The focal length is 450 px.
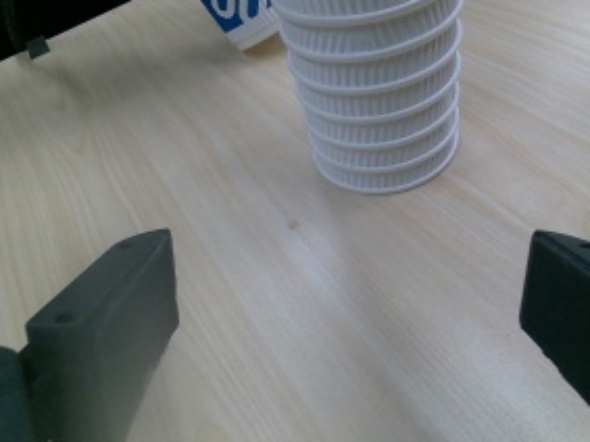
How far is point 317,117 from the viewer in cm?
20.7

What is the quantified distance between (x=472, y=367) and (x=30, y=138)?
0.34 metres

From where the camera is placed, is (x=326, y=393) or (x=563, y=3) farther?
(x=563, y=3)

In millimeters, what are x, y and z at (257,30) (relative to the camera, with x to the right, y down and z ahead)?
(-26, -136, 324)

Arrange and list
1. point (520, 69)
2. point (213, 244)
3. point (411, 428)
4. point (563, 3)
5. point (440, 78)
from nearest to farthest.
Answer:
1. point (411, 428)
2. point (440, 78)
3. point (213, 244)
4. point (520, 69)
5. point (563, 3)

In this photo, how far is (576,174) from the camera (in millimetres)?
206

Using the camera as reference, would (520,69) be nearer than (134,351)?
No

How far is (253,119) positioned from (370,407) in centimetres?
19.4

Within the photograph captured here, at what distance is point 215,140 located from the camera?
0.941 feet

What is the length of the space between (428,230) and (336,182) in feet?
0.18

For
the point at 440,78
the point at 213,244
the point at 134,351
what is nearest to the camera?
the point at 134,351

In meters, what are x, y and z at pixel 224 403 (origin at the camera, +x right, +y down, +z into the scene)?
(-0.027, 0.071, 0.175)

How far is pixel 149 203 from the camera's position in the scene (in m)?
0.26

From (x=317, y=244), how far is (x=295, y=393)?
0.07 m

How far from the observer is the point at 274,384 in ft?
0.57

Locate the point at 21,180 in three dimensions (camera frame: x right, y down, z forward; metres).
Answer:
(-0.184, -0.027, 0.309)

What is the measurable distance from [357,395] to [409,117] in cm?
11.5

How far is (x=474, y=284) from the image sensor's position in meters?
0.18

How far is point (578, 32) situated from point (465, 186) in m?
0.15

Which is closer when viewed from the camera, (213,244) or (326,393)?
(326,393)

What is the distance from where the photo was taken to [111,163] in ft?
0.97

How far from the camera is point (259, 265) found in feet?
0.70

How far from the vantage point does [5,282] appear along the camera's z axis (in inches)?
9.71
